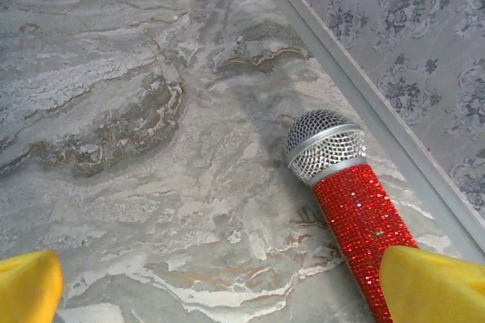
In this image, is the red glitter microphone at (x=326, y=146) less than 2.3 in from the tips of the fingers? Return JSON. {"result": false}
